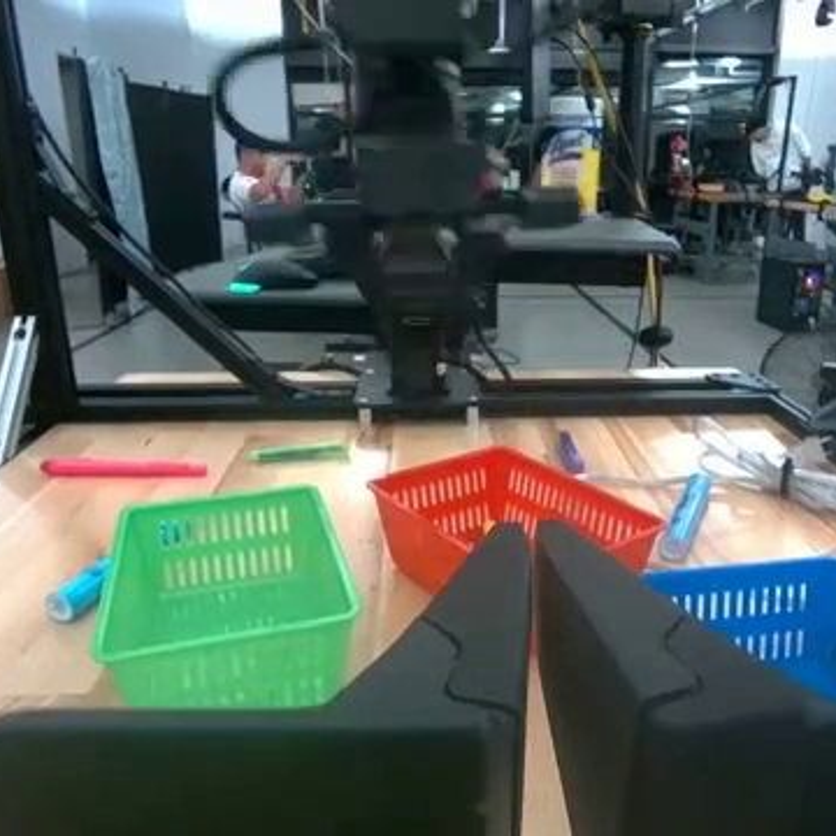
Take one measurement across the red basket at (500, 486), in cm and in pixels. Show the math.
True size: about 15.0 cm
Edge pixels: (384, 529), (631, 504)
Apparent size = sqrt((631 - 384)^2 + (529 - 504)^2) = 248 px
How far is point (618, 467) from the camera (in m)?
0.641
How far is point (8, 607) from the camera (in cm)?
43.9
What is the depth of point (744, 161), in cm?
491.1
